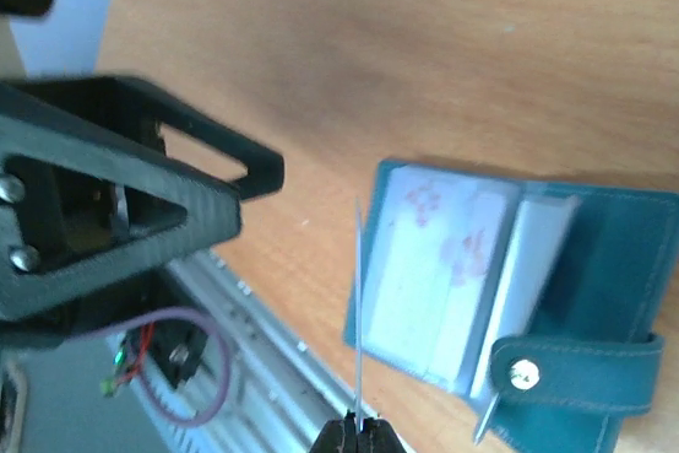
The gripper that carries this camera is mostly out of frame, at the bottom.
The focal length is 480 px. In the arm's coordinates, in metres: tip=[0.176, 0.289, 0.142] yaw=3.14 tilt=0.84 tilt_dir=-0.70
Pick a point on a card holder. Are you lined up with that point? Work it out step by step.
Card holder: pixel (580, 373)
Spot straight below the gripper: (516, 386)
Gap right in the picture ~ 0.020 m
Gap up in the picture ~ 0.006 m
Picture right, in the arm's axes = (cos(yaw), sin(yaw)) = (cos(3.14), sin(3.14)) = (-1.000, 0.002)
Picture up, in the arm's axes = (-sin(yaw), cos(yaw)) = (-0.002, -1.000)
Move = gap right * picture right + gap up * picture up = 0.020 * (-1.000, 0.002) + 0.006 * (-0.002, -1.000) = (-0.020, -0.006) m
Target = tip + move = (0.176, 0.289) + (-0.020, -0.006) = (0.156, 0.283) m
Distance to move = sqrt((-0.020)**2 + (-0.006)**2) = 0.021 m
Lined up (within 0.02 m)? 0.021 >= 0.02, so no
